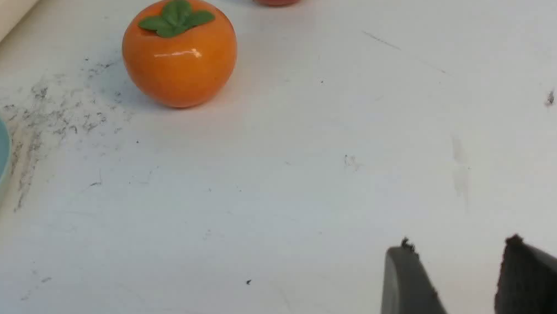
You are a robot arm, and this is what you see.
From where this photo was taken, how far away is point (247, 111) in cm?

36.4cm

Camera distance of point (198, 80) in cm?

34.2cm

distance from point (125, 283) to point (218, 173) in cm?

9.0cm

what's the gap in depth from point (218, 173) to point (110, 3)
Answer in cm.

19.3cm

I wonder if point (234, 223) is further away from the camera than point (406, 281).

Yes

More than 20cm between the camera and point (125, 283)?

Yes

